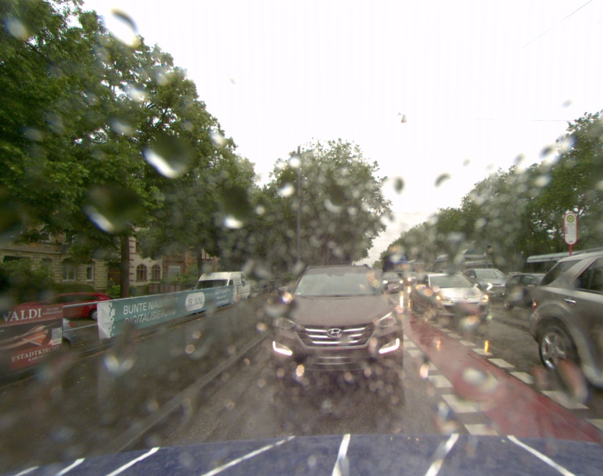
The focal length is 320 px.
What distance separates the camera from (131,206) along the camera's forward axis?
42.0ft

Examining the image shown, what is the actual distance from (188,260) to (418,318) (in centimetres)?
5376

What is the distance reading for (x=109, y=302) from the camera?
61.0 ft

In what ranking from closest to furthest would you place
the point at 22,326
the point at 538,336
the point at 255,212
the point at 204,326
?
the point at 538,336
the point at 22,326
the point at 204,326
the point at 255,212

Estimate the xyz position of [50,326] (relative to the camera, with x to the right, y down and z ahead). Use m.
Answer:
(-3.80, 1.41, 5.45)

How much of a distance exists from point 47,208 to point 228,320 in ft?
17.8

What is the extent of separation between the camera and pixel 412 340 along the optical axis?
7126 mm

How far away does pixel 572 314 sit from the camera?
355cm

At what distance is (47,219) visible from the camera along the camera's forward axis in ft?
32.9

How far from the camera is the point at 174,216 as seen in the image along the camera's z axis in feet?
70.0

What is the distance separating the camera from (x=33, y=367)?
5117 millimetres

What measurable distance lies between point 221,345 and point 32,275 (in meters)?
20.1

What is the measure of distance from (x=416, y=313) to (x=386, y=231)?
37.9m

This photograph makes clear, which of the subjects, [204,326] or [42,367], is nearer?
[42,367]

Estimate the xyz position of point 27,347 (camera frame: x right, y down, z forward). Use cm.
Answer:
(-383, 160, 503)

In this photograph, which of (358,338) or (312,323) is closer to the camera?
(358,338)

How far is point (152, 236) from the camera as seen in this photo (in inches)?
1278

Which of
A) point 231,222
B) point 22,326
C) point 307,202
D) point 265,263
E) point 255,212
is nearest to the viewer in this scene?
point 22,326

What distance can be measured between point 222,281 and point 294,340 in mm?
16074

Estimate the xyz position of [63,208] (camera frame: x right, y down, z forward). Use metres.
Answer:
(-6.21, -0.71, 9.75)

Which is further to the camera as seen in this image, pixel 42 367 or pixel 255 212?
pixel 255 212

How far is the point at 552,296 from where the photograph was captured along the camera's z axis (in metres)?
4.05

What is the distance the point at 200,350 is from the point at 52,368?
2213 mm
